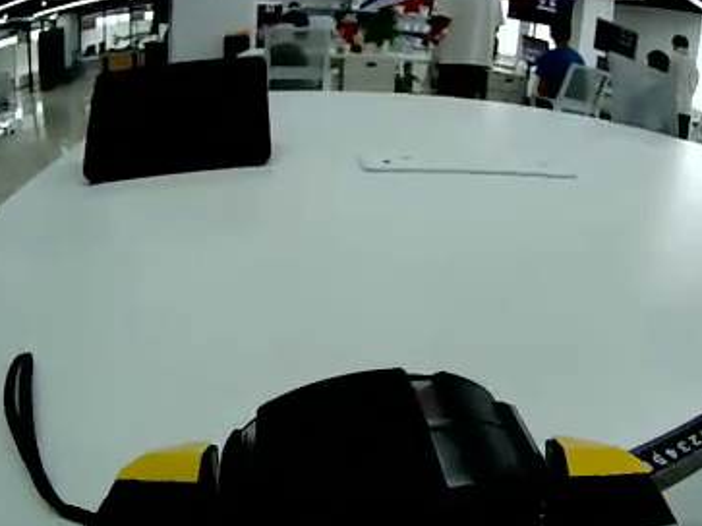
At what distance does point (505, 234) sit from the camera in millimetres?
316

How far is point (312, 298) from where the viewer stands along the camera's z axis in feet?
0.81

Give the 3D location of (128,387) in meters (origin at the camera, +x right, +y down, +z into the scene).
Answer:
(-0.114, 0.063, 0.180)

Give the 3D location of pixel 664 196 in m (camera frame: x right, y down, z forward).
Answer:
(0.411, -0.085, 0.422)

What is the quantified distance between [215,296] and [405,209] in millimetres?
182

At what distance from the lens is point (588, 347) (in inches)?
8.09

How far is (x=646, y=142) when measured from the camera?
0.72 meters

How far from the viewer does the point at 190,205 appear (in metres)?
0.35

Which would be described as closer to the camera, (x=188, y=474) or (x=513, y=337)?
(x=188, y=474)

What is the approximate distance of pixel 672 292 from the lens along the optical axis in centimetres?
24.6

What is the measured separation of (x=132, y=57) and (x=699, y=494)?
6.38m

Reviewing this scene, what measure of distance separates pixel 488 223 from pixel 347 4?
6198mm

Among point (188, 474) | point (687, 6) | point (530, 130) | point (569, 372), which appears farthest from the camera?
point (687, 6)

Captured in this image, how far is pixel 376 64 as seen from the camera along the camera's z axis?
309.9cm

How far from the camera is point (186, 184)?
0.39 meters

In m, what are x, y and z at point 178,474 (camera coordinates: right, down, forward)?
(-0.042, 0.049, 0.081)

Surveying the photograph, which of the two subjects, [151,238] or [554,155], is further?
[554,155]

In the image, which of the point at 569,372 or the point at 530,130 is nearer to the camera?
the point at 569,372

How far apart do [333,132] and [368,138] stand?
5.6 cm

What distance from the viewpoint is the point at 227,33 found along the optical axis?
4.30 m

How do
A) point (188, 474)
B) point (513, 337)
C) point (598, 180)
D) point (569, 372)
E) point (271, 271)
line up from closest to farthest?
point (188, 474) → point (569, 372) → point (513, 337) → point (271, 271) → point (598, 180)

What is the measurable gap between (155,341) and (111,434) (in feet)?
0.21

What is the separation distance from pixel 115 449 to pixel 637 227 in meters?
0.45
